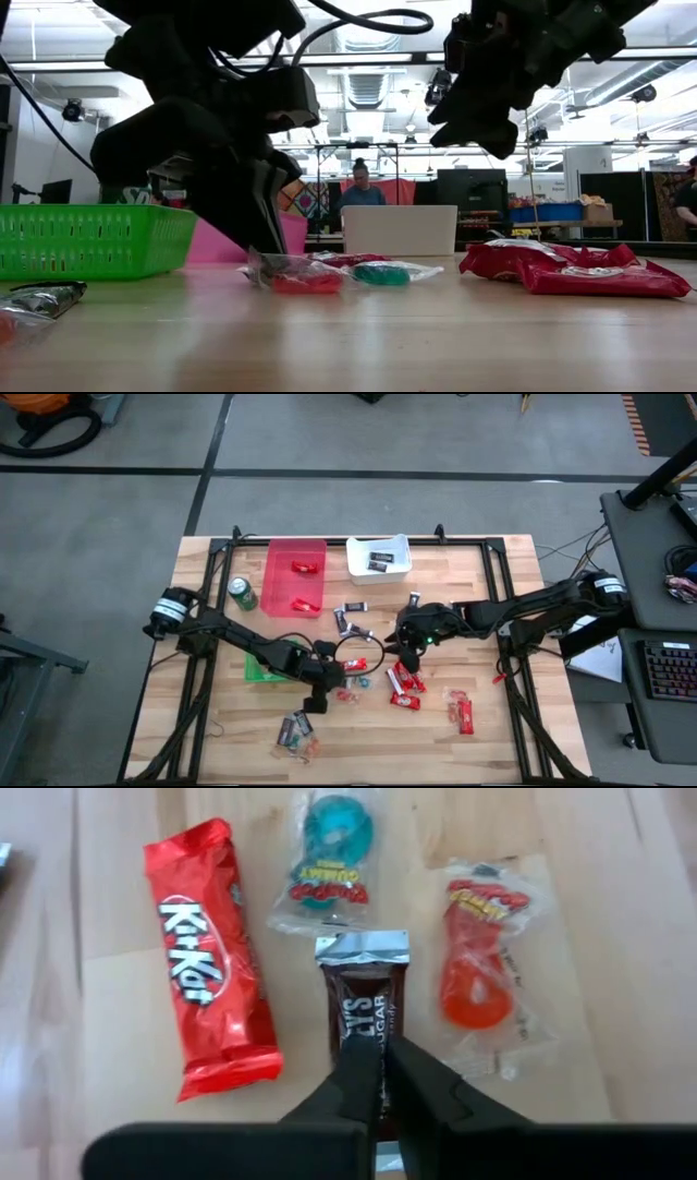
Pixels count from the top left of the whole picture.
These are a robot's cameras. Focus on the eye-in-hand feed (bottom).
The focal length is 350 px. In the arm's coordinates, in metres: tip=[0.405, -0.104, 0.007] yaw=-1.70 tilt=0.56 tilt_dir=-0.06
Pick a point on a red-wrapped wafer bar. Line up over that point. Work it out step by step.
Red-wrapped wafer bar: pixel (210, 952)
Going straight down, the gripper lands at: (383, 1050)
Error right in the image: about -0.054 m
Error up in the image: about 0.030 m
Image right, in the arm's axes = (cos(yaw), sin(yaw)) = (cos(-1.70), sin(-1.70)) = (-0.129, -0.992)
Image up, in the arm's axes = (-sin(yaw), cos(yaw)) = (0.992, -0.129)
Move = error right * image right + error up * image up = -0.054 * (-0.129, -0.992) + 0.030 * (0.992, -0.129) = (0.037, 0.050) m
New position = tip + move = (0.405, -0.104) + (0.037, 0.050) = (0.442, -0.054) m
Length of the move = sqrt(0.037^2 + 0.050^2) = 0.062 m
Lined up already (within 0.02 m)? 0.062 >= 0.02, so no
